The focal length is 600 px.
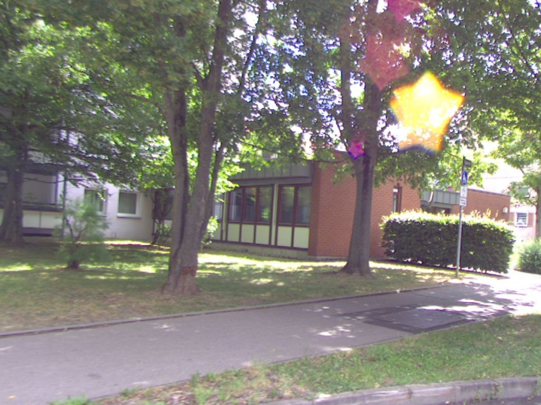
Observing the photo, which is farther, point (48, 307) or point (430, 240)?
point (430, 240)

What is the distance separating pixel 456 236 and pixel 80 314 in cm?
1416

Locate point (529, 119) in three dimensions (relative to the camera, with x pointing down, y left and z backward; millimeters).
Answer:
(-1384, -4464, -10038)

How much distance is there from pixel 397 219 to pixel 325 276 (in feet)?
23.4

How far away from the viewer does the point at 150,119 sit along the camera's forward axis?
12684 millimetres

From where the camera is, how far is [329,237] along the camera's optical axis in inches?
826

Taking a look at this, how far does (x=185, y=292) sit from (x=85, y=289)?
182 cm

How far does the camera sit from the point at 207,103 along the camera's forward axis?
7893 mm

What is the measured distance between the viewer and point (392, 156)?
50.7 feet

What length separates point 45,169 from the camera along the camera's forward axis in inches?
987

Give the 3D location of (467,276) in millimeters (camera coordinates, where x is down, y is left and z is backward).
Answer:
(1978, -5503, -16141)

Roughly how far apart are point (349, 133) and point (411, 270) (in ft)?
29.0

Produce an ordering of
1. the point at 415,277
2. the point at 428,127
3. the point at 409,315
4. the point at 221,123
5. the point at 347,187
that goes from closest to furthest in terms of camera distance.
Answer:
the point at 221,123
the point at 409,315
the point at 415,277
the point at 428,127
the point at 347,187

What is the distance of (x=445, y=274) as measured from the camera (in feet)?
54.1

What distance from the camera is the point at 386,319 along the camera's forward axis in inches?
339

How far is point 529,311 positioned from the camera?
10.2 meters

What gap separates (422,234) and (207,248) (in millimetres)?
8352

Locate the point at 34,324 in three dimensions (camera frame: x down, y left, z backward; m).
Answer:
(1.40, 2.78, -7.29)

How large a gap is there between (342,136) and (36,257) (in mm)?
10282

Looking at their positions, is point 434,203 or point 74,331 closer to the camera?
point 74,331

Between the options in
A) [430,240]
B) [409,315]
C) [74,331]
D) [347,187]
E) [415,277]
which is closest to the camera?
[74,331]

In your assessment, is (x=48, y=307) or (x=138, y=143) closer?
(x=48, y=307)

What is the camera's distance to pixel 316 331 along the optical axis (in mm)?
7506
